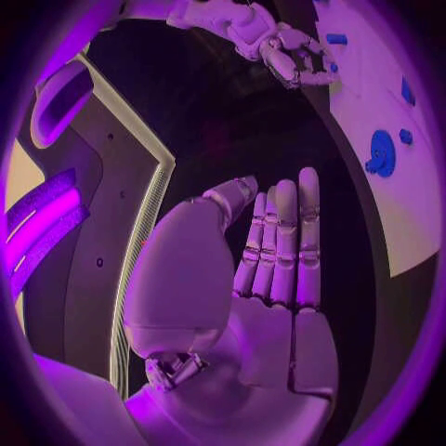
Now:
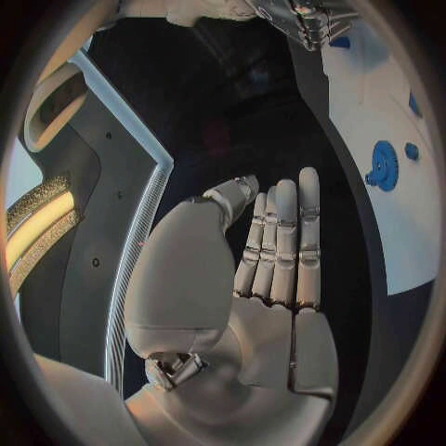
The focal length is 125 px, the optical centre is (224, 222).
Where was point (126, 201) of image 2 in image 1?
[129, 201]
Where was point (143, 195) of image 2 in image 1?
[145, 195]
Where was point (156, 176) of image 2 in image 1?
[158, 175]
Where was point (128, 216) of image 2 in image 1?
[131, 216]
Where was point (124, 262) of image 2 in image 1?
[127, 261]
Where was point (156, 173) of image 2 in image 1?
[158, 172]
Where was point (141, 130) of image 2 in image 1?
[142, 130]
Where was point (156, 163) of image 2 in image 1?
[158, 162]
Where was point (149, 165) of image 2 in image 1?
[151, 165]
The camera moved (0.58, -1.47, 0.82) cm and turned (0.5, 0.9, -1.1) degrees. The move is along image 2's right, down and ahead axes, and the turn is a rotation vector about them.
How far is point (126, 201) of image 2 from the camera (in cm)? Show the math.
In image 1: (129, 201)
Lens distortion: too large to triangulate
Depth ≈ 126.9 cm
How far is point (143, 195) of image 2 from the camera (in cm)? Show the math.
In image 1: (145, 195)
Lens distortion: too large to triangulate
Depth ≈ 144.9 cm
